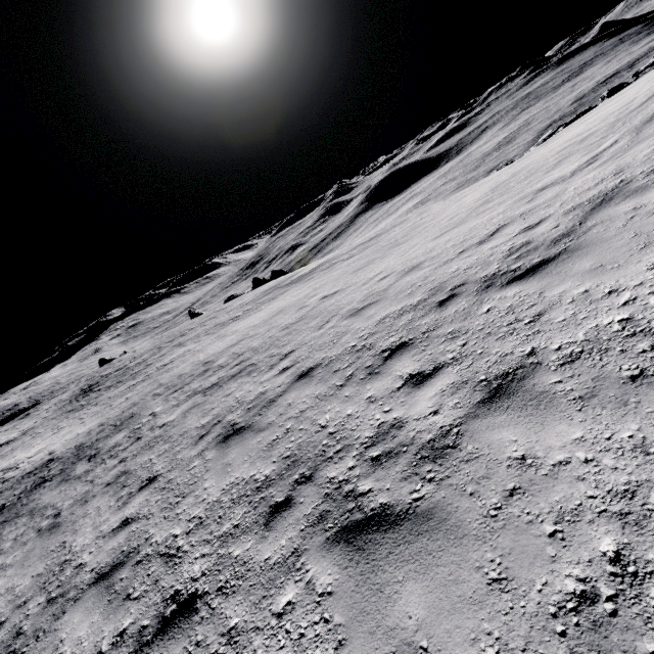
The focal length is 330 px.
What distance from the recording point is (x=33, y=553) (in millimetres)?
7227

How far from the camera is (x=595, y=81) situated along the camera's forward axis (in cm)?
7950

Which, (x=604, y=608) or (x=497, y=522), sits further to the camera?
(x=497, y=522)

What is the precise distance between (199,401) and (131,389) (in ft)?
44.4

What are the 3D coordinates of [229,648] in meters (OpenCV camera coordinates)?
(-0.81, 2.67, 2.71)

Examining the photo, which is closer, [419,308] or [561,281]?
[561,281]

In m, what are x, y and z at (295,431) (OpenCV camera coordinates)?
(-0.48, 1.61, 5.01)

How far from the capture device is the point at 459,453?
2877 mm

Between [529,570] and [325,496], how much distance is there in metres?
2.04

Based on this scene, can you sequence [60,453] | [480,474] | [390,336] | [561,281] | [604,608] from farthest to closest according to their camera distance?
[60,453] > [390,336] > [561,281] > [480,474] > [604,608]

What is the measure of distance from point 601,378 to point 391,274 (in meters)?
7.10

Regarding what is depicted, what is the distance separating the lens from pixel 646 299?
2955mm

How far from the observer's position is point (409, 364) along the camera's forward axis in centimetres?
468

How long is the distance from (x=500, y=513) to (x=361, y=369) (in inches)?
129

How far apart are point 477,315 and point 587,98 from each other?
9906 cm

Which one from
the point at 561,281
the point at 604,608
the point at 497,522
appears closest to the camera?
the point at 604,608

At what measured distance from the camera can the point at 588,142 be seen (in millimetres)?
8945

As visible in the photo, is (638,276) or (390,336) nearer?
(638,276)

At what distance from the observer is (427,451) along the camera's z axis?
10.3 ft

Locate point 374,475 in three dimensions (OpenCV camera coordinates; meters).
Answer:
(0.48, 1.51, 3.32)

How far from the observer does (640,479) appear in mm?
1932

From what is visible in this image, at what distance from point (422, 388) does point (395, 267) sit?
647cm

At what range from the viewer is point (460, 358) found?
406 centimetres
